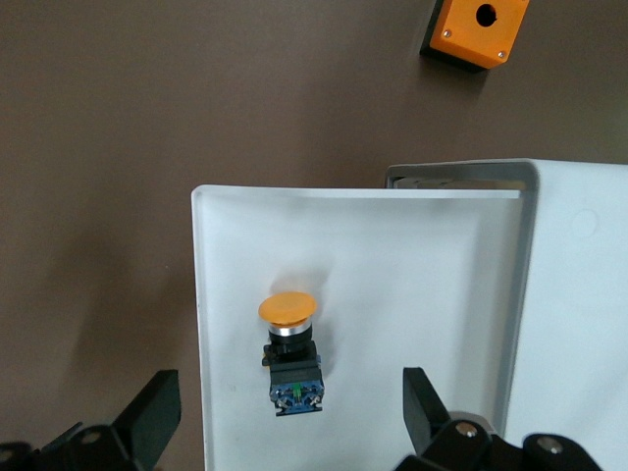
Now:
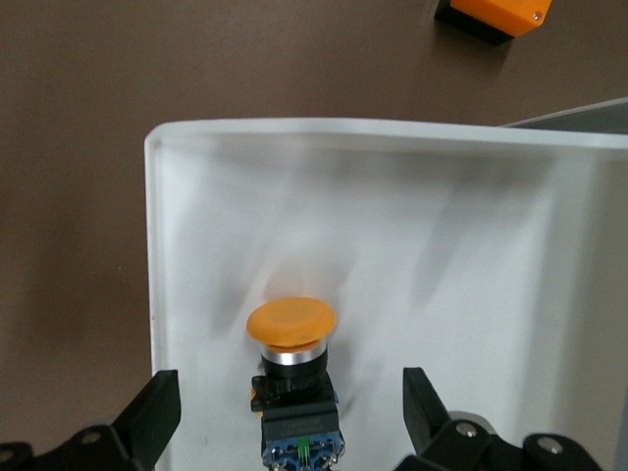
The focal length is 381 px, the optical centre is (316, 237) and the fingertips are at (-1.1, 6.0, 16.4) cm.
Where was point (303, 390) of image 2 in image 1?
[294, 352]
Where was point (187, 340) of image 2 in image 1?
[221, 320]
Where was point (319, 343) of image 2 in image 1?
[305, 321]
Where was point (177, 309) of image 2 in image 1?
[214, 300]
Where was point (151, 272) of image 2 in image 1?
[197, 277]
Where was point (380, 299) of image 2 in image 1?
[352, 292]
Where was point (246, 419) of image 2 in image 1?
[261, 374]
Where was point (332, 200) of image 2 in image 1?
[316, 227]
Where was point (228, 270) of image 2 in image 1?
[247, 274]
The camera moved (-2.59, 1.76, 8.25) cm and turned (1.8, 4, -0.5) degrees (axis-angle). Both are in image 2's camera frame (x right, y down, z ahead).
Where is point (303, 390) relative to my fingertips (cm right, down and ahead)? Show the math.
Match in image 1: (294, 352)
Lens distortion: small
Corrected for the turn = (294, 352) rotated by (-1.8, -4, 0.5) degrees = (266, 366)
Parallax in x = 266 - 303 = -37 px
Pixels from centre = 266 - 316 = -50 px
Depth = (focal length × move right - pixels from centre × move ahead) / parallax = (381 × (-2.59) - (-50) × 8.25) / (-37) = (-986.79 - (-412.5)) / (-37) = -574.29 / (-37) = 15.5 cm
Right of the camera = (x - centre x) × depth / focal length = (303 - 316) × 15.5 / 381 = -0.5 cm
Down from the camera = (y - centre y) × depth / focal length = (390 - 237) × 15.5 / 381 = 6.2 cm
Offset = (right, down, depth) - fingertips = (-0.5, 6.2, 15.5) - (-1.1, 6.0, 16.4) = (0.6, 0.2, -0.9) cm
If I closed now, would that point be between the fingertips? yes
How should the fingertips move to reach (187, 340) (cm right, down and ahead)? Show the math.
Match in image 1: (221, 320)
Lens distortion: small
Corrected for the turn = (221, 320) rotated by (-1.8, -4, 0.5) degrees = (191, 333)
Parallax in y = 333 - 340 = -7 px, too small to triangulate
Estimated depth ≈ 17.7 cm
Right of the camera = (x - centre x) × depth / focal length = (187 - 316) × 17.7 / 381 = -6.0 cm
Down from the camera = (y - centre y) × depth / focal length = (340 - 237) × 17.7 / 381 = 4.8 cm
Offset = (right, down, depth) - fingertips = (-6.0, 4.8, 17.7) - (-1.1, 6.0, 16.4) = (-4.9, -1.2, 1.3) cm
If I closed now, would that point be between the fingertips? maybe
